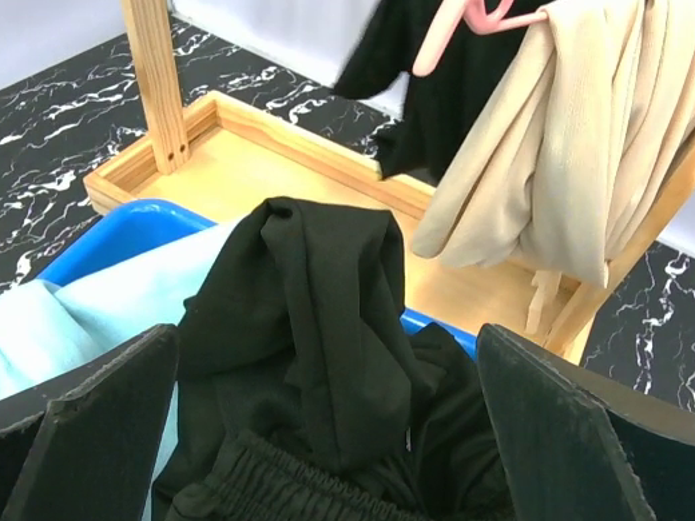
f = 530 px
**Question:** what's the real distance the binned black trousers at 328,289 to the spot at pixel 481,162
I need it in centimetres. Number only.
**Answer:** 15.1

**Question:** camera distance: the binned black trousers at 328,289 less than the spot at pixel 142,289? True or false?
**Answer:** True.

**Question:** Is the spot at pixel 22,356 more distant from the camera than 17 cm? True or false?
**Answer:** True.

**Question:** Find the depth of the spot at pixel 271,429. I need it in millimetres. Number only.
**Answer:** 297

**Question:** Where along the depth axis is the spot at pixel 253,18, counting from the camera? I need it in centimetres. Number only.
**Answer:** 91.0

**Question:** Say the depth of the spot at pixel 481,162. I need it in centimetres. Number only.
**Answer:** 31.1

